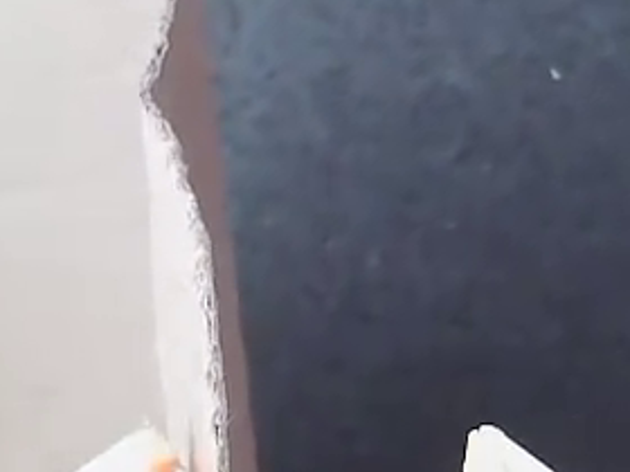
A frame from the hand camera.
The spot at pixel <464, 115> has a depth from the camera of 29 cm.
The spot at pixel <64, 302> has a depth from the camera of 20 cm.
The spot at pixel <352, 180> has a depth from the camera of 30 cm.
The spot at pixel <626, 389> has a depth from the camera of 27 cm.
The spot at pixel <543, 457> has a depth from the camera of 28 cm.
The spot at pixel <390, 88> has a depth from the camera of 30 cm.
